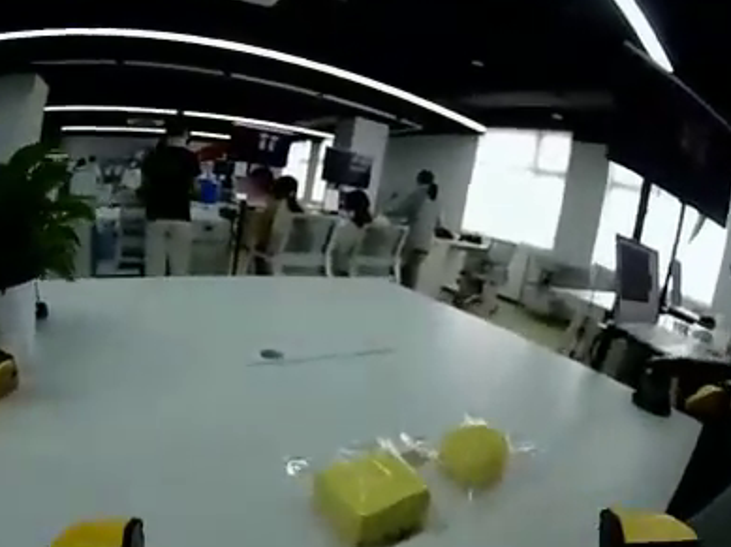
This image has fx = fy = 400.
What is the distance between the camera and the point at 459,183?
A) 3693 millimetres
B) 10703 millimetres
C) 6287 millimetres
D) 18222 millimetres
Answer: C
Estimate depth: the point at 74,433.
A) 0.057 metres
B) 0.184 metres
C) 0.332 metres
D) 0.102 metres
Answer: C
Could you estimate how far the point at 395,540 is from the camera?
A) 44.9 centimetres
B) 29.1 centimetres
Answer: B
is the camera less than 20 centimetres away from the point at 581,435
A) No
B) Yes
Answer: A
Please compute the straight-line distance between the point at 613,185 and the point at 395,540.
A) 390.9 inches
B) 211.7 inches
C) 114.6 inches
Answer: B
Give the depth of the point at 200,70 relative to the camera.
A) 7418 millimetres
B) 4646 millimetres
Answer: B
